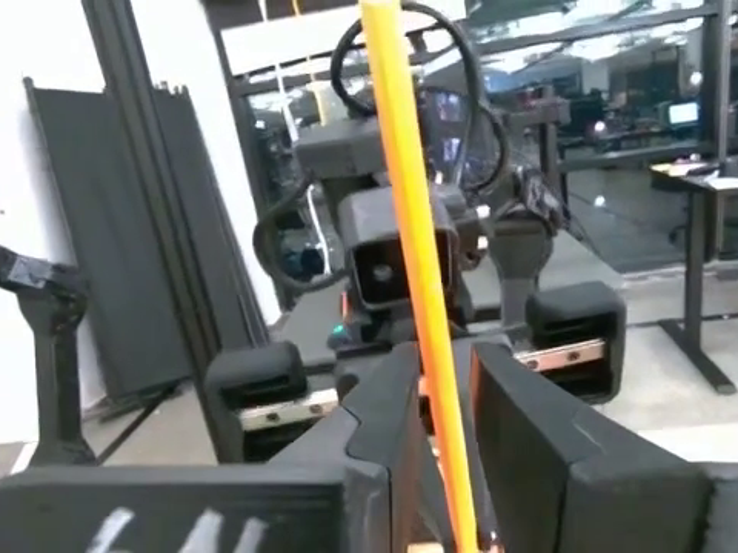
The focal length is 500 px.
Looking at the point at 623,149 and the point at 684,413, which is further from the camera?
the point at 623,149

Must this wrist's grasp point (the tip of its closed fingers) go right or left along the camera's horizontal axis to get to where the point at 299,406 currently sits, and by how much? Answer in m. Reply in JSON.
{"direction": "left", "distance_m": 0.047}

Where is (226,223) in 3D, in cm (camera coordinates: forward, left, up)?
(323.9, 90.2, 33.9)

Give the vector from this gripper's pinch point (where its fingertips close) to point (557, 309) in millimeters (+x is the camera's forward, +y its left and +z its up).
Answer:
(110, -67, 3)

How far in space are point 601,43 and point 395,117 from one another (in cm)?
410.0

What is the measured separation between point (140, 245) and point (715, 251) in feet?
12.590

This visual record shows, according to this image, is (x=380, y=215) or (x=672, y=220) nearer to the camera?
(x=380, y=215)

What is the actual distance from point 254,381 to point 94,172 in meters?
3.023

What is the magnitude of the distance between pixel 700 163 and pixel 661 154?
1.508 m

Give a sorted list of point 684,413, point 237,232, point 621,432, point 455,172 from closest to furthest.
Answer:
point 621,432, point 455,172, point 684,413, point 237,232

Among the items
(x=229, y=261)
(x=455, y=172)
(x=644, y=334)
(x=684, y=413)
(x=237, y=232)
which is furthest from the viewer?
(x=237, y=232)

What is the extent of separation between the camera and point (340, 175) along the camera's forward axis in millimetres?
251

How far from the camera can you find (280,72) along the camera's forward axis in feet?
11.175

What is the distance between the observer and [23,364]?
291.0 centimetres

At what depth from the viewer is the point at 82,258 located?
2776mm

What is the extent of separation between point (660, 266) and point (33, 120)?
4.117m

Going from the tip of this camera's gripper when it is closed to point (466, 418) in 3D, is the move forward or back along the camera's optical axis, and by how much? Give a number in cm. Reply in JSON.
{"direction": "forward", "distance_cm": 8.7}

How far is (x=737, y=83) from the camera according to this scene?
3.296m

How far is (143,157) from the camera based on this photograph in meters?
0.533

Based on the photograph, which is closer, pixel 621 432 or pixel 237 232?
pixel 621 432

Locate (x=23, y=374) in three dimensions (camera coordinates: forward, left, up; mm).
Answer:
(2930, 1955, -555)

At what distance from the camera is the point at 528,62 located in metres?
3.553

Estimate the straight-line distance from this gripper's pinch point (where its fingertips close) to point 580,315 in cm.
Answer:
13.1

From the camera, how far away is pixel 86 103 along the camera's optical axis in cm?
278.0

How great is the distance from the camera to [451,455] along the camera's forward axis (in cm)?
11.5

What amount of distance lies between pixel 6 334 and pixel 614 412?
318.0 cm

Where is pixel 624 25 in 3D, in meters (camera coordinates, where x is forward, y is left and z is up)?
(3.391, -1.821, 1.789)
